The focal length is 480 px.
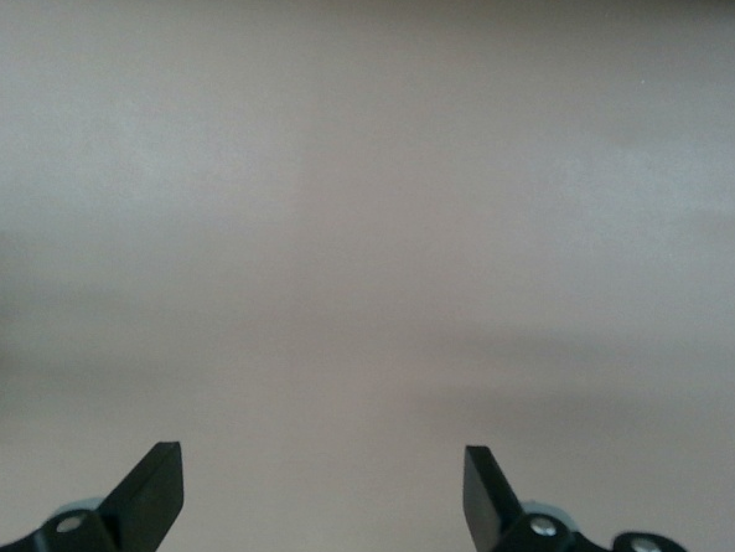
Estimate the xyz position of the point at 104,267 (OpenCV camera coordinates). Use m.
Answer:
(-0.294, -0.010, 0.529)

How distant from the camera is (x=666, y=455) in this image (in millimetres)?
558

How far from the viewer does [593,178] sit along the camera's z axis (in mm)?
529

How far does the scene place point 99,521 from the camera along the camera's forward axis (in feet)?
0.362

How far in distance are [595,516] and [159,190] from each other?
2.059 feet

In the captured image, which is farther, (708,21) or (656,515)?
(656,515)

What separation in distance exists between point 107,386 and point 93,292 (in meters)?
0.109

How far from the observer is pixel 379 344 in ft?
1.778

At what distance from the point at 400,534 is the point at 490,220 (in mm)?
381

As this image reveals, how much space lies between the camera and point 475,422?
0.552 meters

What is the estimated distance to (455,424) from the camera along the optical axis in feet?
1.810

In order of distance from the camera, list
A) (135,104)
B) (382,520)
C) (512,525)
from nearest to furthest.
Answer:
1. (512,525)
2. (135,104)
3. (382,520)

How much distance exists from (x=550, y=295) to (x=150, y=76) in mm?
500

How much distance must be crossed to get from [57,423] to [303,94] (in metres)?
0.468

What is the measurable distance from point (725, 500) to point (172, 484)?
0.669 m

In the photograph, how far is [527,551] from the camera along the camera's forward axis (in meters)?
0.097

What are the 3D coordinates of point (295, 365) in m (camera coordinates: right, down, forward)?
(-0.082, 0.101, 0.543)

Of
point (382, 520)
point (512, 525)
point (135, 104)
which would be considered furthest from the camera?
point (382, 520)

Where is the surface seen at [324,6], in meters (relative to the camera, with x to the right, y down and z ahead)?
(-0.046, -0.286, 0.509)

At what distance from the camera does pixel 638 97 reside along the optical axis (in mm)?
522

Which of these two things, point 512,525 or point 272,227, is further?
point 272,227

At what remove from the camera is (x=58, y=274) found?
0.529 metres

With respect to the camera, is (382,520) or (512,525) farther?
(382,520)
